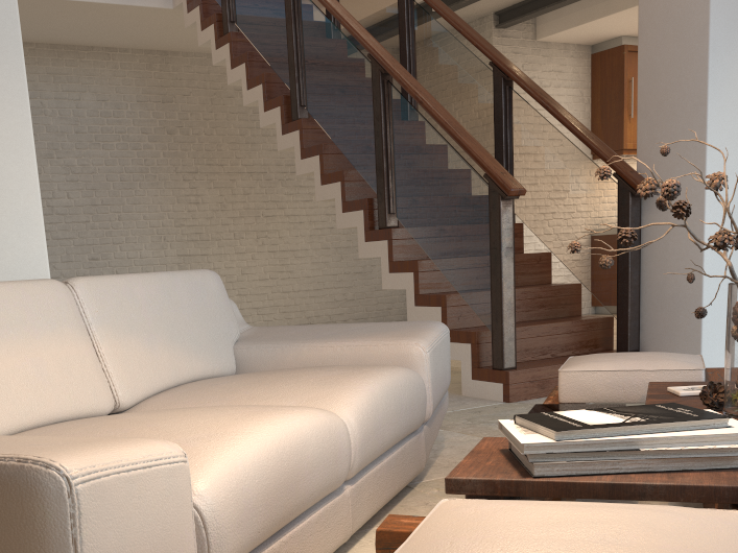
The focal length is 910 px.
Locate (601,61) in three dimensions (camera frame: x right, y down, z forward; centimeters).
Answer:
(241, -218, 1020)

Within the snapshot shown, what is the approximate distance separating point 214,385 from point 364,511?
0.59 metres

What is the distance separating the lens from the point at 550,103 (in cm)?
562

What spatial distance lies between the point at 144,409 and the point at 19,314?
448 mm

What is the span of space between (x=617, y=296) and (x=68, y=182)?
18.7 ft

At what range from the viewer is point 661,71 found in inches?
199

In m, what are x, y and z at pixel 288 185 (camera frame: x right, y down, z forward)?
(-0.87, -0.96, 10.13)

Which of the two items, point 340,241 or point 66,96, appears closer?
point 66,96

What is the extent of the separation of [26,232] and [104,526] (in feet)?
6.61

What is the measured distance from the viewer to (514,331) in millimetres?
4684

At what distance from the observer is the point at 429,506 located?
8.94 ft

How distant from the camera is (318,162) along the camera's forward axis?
6.10m

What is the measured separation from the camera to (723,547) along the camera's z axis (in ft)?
3.30

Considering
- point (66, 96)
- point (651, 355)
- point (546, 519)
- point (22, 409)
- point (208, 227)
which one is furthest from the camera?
point (208, 227)

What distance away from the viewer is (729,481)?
140 centimetres

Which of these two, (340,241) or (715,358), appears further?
(340,241)

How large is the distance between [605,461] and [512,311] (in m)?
3.21

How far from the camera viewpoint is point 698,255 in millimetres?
4851

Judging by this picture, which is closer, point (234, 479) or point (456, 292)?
point (234, 479)

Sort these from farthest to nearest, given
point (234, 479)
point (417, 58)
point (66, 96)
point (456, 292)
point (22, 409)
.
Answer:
point (66, 96)
point (417, 58)
point (456, 292)
point (22, 409)
point (234, 479)

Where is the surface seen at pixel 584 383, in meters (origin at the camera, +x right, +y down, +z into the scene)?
(0.63, 0.31, 2.68)

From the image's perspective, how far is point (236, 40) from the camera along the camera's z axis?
711 centimetres

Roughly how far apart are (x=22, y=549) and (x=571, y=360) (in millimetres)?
2057
